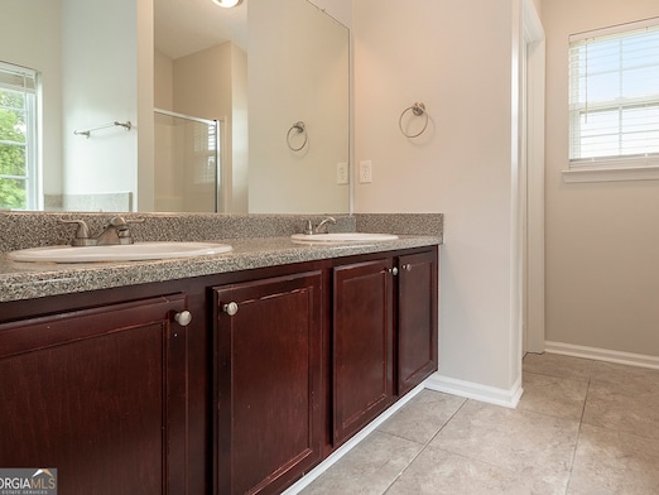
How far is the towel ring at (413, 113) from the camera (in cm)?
206.8
